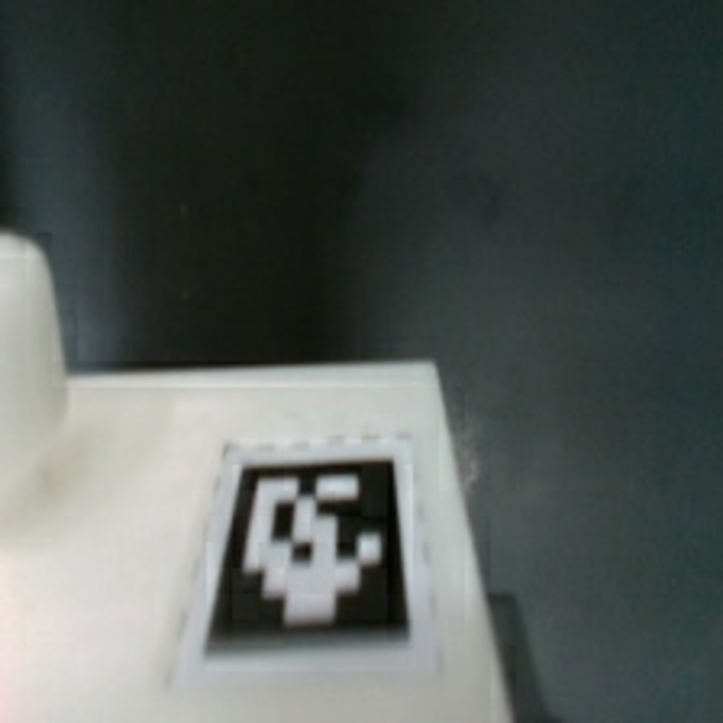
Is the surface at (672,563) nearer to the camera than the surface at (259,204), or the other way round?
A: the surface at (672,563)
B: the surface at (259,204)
B: the surface at (259,204)
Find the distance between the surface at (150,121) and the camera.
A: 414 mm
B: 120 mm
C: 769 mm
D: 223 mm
B: 120 mm
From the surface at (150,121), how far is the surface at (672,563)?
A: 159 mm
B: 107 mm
A: 159 mm
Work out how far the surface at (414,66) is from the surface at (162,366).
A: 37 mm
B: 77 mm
B: 77 mm
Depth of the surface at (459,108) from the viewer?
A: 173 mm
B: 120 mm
B: 120 mm
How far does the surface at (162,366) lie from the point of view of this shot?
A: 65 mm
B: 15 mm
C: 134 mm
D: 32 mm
C: 134 mm
